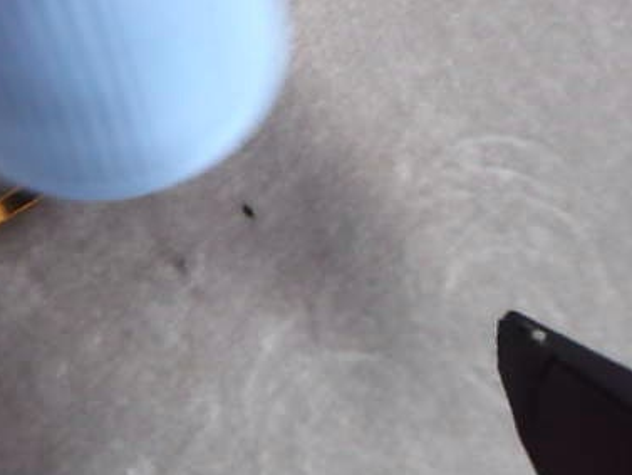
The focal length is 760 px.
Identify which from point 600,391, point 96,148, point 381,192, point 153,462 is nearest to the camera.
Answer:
point 600,391

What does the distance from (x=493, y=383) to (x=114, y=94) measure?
0.144 meters

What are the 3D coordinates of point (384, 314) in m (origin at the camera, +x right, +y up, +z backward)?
(0.020, -0.022, -0.226)

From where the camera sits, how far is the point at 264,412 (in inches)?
8.38

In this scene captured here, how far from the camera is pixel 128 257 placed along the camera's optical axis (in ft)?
0.699

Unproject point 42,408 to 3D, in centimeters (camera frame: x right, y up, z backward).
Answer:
(-7.2, -4.5, -20.0)

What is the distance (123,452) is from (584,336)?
138mm

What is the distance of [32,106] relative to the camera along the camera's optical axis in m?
0.138

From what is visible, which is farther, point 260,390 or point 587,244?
point 587,244

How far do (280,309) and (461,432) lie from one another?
0.061 metres

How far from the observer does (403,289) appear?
22.9cm

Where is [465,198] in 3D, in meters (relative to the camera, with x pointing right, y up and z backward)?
(0.046, 0.012, -0.240)

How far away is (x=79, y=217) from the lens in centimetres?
21.2

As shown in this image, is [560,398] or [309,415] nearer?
[560,398]

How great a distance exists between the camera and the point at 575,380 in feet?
0.369

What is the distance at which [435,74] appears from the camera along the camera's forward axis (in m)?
0.247

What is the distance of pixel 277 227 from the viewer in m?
0.225

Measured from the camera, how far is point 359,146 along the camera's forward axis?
0.236m

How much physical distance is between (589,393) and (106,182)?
0.342ft

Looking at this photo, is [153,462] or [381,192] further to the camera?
[381,192]

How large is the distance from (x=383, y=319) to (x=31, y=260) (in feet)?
0.334

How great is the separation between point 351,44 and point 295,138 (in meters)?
0.038

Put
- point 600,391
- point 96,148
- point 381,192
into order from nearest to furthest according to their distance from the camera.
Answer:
1. point 600,391
2. point 96,148
3. point 381,192
